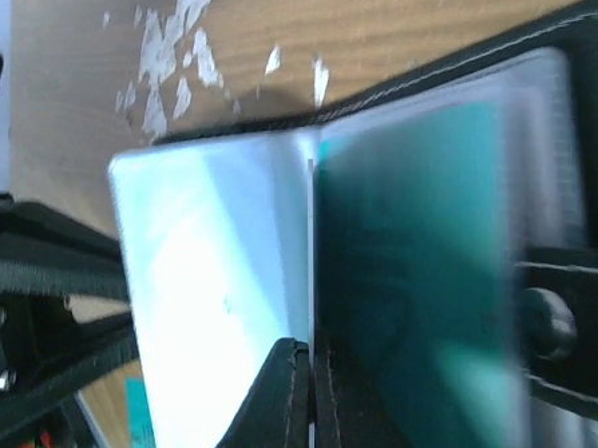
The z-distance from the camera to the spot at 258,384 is 8 centimeters.
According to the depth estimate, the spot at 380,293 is 11 centimeters from the camera.
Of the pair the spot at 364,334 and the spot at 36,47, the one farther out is the spot at 36,47.
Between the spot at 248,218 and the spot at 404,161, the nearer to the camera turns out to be the spot at 404,161.
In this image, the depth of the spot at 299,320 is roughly 12 centimeters.
